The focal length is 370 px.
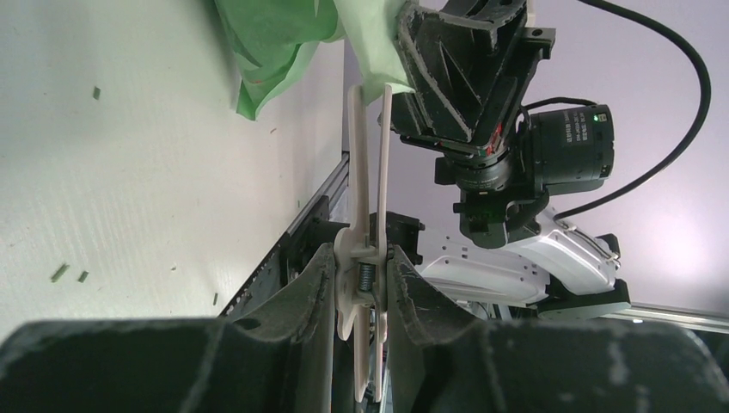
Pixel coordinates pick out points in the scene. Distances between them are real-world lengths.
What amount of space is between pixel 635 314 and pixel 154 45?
38.27 inches

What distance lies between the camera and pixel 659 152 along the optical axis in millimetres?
684

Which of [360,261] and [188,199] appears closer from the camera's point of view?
[360,261]

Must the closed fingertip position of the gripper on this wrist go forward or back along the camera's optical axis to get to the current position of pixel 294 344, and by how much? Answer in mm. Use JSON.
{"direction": "back", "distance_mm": 88}

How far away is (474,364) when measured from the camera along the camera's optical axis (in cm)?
4.1

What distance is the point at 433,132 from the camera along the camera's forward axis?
0.211 m

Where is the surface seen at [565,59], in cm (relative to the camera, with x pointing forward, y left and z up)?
(64.8, -35.2, 26.1)

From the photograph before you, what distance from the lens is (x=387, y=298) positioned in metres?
0.136

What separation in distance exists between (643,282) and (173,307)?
0.921 meters

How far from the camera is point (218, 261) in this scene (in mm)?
290

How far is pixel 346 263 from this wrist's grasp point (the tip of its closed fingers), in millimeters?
16

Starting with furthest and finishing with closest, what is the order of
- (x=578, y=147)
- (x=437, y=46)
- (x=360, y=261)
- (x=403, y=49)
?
(x=578, y=147), (x=437, y=46), (x=403, y=49), (x=360, y=261)

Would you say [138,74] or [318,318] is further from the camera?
[138,74]

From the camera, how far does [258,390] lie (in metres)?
0.047

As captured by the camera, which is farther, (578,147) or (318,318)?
(578,147)

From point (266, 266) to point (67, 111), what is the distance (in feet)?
0.832

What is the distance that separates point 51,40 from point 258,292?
27.3 cm

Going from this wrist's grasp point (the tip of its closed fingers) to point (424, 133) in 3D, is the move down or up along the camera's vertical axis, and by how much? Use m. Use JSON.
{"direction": "up", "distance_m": 0.061}

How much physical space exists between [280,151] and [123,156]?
22.0cm

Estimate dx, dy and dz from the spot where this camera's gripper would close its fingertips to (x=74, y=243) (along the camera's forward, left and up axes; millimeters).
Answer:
(12, 127, 2)

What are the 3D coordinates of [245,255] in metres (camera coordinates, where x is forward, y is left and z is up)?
(0.339, 0.111, -0.044)

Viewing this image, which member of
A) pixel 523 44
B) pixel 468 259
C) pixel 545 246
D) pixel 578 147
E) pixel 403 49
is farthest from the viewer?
pixel 468 259

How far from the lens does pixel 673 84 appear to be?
638 mm

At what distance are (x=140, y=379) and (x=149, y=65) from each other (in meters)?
0.212

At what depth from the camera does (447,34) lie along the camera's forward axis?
186mm

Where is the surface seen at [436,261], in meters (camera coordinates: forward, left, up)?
(0.474, -0.090, -0.069)

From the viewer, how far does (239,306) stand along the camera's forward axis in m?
0.332
